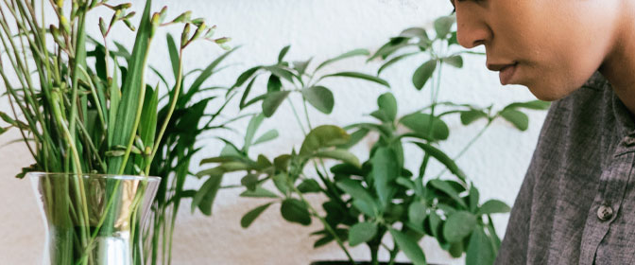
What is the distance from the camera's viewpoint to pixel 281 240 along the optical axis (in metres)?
1.41

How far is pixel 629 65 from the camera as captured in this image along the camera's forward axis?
0.86 meters

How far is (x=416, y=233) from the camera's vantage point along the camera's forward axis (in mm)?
1157

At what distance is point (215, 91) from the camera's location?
1.40 m

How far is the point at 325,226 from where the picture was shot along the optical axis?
4.05ft

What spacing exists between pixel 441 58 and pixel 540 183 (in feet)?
0.78

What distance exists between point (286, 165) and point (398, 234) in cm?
15

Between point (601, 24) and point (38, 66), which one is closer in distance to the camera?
point (38, 66)

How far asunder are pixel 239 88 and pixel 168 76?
10 cm

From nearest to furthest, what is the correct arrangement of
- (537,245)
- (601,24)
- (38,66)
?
1. (38,66)
2. (601,24)
3. (537,245)

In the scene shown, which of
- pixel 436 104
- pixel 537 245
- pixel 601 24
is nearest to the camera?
pixel 601 24

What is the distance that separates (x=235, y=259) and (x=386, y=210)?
34 cm

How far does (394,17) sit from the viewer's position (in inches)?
54.7

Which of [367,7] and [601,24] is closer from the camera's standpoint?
[601,24]

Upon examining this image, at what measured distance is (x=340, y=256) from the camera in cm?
139

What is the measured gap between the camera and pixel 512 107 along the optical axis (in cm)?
125

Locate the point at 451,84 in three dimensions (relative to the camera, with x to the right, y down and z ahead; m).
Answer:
(0.18, -0.06, 1.37)

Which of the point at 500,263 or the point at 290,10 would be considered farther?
the point at 290,10

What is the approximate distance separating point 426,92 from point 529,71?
1.77 ft

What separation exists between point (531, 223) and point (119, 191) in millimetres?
553

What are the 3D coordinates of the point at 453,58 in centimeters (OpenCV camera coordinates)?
(16, -9, 120)

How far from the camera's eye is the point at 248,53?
55.9 inches

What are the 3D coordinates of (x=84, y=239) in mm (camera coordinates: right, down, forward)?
(-127, 58, 574)
